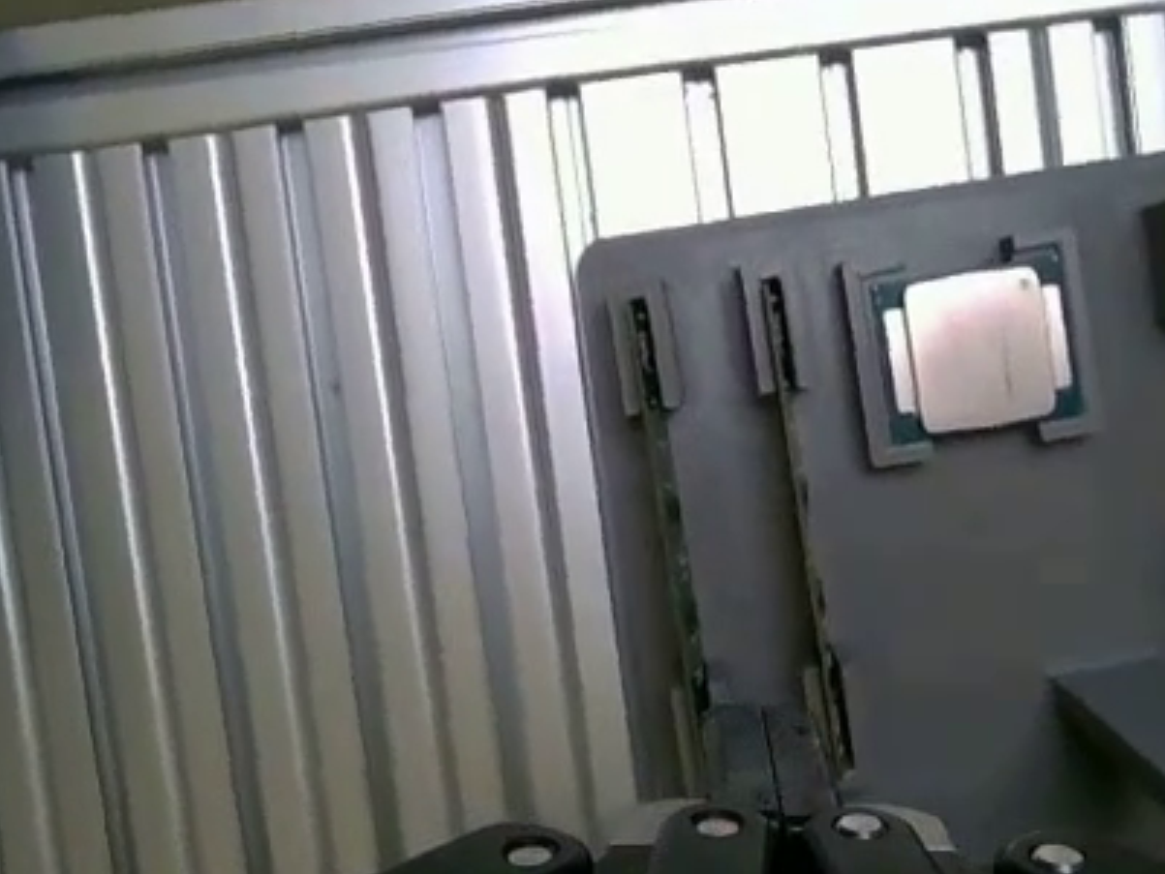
**Does the square silver processor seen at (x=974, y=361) have a width below 2 cm?
(1) Yes
(2) No**
2

**Toward which side of the image, left or right, must the square silver processor move to be horizontally centred?
(1) left
(2) right**
1

